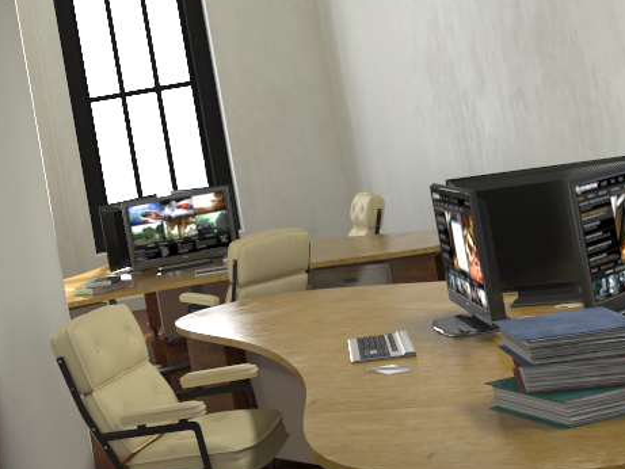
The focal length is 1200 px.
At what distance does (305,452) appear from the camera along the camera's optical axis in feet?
19.3

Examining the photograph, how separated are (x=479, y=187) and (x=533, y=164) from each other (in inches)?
141

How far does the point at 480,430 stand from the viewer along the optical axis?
3.49 m

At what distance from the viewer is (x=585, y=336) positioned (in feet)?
11.5

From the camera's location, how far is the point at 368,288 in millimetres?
6579

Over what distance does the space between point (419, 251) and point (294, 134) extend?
5258 mm

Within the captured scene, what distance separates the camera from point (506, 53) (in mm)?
8996

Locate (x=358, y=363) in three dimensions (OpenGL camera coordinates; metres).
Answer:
(0.15, -0.47, -4.60)

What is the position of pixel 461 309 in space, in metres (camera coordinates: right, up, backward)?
(0.61, -0.31, -5.50)

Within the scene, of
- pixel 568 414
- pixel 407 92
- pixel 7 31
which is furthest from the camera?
pixel 407 92

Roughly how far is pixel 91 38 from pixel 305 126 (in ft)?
26.9

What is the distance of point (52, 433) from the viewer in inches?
240

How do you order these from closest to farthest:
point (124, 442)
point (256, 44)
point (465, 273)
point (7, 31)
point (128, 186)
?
point (124, 442)
point (465, 273)
point (7, 31)
point (256, 44)
point (128, 186)

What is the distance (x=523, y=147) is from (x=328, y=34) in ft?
14.2

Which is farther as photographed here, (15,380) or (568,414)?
(15,380)

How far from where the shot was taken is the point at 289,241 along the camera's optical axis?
771 centimetres

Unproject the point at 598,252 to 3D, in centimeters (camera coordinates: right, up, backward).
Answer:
(97, -6, -465)

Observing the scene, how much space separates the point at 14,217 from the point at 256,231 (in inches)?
282

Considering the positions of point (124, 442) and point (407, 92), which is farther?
point (407, 92)

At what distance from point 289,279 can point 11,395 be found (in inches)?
90.1

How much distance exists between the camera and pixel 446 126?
33.9 ft

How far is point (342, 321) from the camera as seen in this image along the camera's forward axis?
559 cm

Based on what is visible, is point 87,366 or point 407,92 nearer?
point 87,366
